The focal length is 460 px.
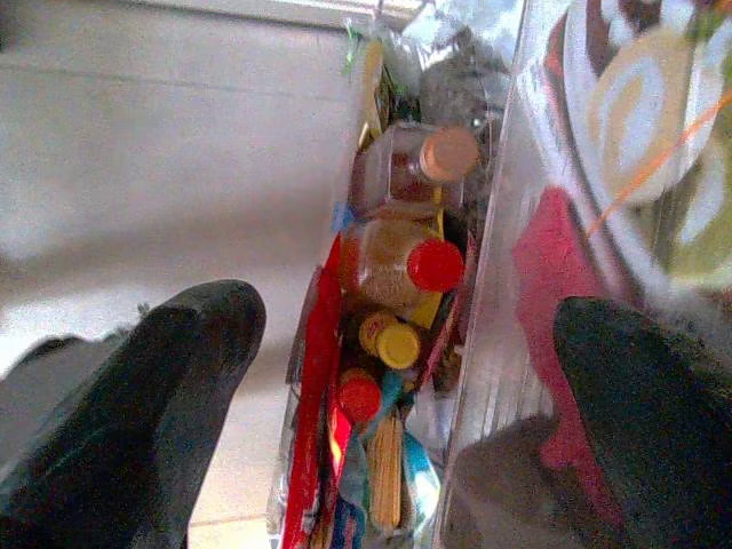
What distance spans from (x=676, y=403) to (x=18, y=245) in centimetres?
69.8

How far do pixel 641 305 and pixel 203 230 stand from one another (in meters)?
0.605

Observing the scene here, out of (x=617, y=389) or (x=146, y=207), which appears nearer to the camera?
(x=617, y=389)

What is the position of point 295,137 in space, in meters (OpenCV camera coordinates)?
(-0.099, -0.183, 0.650)

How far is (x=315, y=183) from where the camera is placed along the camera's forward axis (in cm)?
66.4

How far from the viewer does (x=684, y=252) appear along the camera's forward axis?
0.098m

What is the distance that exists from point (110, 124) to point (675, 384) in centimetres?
66.7

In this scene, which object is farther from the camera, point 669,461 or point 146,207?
point 146,207

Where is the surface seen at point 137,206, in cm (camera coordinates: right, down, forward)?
(-30.0, -8.1, 60.5)

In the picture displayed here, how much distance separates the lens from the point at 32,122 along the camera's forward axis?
22.12 inches

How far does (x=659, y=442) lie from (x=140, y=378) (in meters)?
0.075

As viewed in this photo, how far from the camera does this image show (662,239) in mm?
101

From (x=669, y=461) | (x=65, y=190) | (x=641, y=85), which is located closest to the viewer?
(x=669, y=461)

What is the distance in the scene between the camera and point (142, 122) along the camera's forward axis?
1.954ft

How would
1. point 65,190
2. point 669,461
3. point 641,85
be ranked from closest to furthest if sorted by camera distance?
point 669,461
point 641,85
point 65,190

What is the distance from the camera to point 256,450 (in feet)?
2.221

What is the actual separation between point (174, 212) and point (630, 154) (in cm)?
60.7

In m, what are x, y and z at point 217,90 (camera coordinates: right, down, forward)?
(-0.198, -0.237, 0.617)

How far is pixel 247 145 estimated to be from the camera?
63.5 centimetres

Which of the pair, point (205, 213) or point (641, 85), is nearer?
point (641, 85)

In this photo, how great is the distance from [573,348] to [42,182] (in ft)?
2.179

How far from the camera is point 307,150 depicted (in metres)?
0.656

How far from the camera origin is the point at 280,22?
62.7 centimetres
